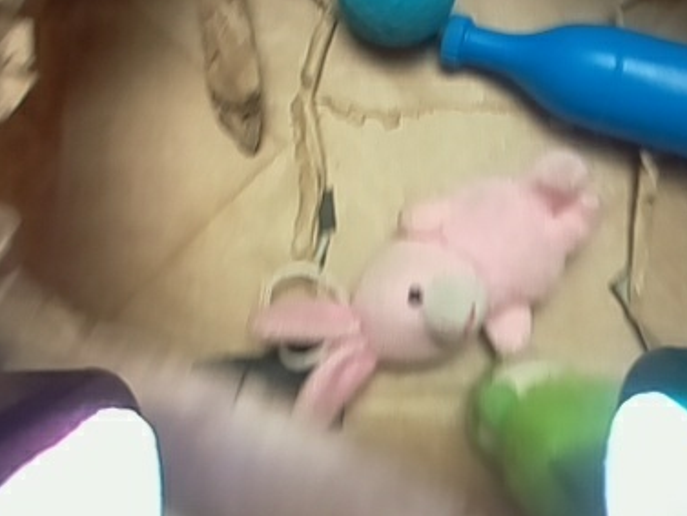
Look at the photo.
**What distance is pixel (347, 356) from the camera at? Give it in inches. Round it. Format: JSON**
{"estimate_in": 7}

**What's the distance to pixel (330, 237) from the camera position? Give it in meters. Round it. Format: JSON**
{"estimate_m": 0.19}

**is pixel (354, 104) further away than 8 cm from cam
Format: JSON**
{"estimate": true}

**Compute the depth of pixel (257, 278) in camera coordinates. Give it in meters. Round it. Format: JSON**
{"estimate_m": 0.19}

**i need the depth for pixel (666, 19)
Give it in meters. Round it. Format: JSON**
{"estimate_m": 0.19}

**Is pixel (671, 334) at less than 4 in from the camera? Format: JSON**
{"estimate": false}

